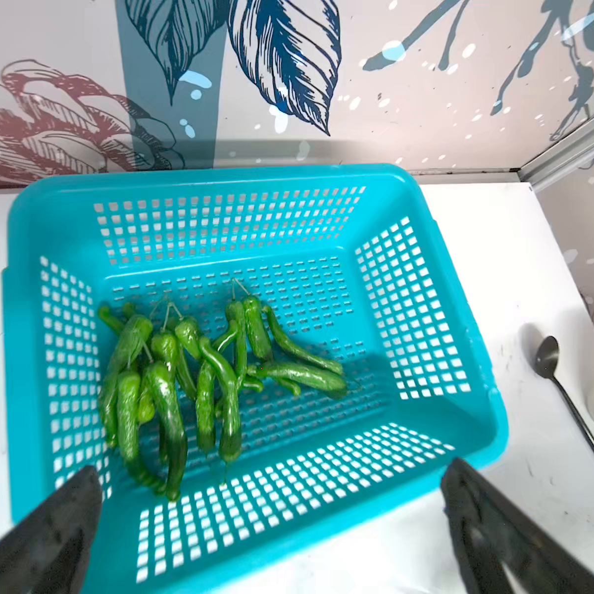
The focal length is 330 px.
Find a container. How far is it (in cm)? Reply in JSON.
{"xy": [328, 238], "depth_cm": 38.8}
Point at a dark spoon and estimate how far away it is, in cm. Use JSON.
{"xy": [546, 357], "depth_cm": 43.1}
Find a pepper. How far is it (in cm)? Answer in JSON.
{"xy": [156, 374], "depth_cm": 26.4}
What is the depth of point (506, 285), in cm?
47.2
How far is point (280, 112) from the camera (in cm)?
35.9
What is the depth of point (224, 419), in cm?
28.4
